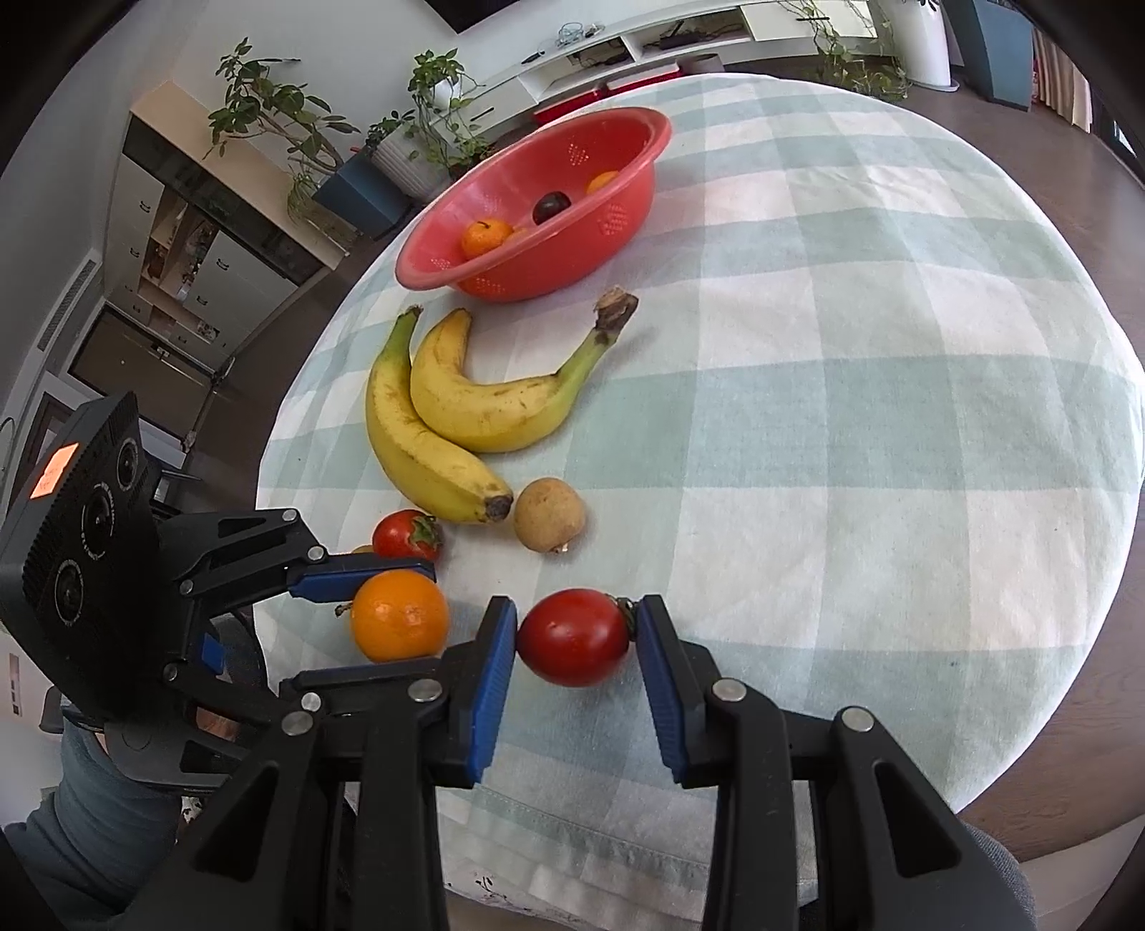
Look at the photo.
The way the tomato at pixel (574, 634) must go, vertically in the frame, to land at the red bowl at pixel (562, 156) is up.
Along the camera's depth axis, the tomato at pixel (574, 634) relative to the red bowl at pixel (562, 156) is closer.
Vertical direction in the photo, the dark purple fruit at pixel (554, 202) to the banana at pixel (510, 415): down.
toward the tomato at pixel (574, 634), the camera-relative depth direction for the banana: closer
